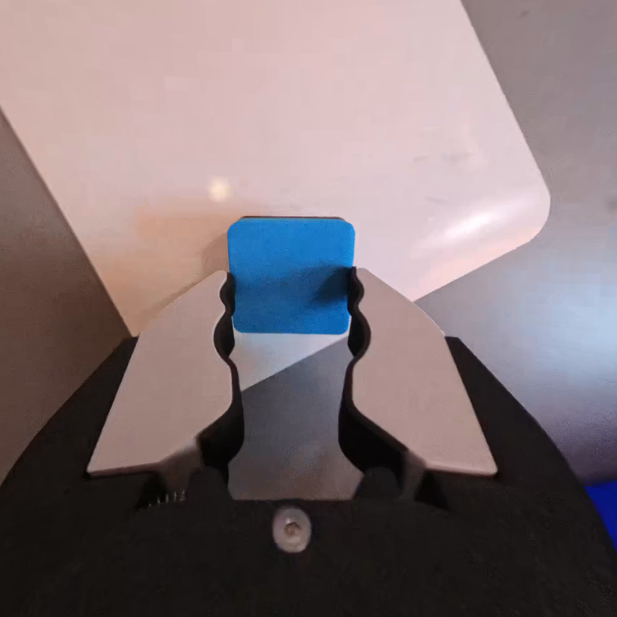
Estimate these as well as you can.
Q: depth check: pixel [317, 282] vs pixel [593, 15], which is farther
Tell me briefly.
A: Pixel [593, 15], it's more distant.
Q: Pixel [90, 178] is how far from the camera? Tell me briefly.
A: Roughly 16.9 centimetres.
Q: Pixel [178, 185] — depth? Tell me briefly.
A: Pixel [178, 185] sits about 17.1 centimetres away.
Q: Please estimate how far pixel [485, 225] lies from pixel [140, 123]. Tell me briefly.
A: Around 18.8 centimetres, point to point.
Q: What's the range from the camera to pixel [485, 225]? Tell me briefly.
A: About 17.8 centimetres from the camera.
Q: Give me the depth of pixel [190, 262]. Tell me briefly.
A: I'd estimate 17.6 centimetres.
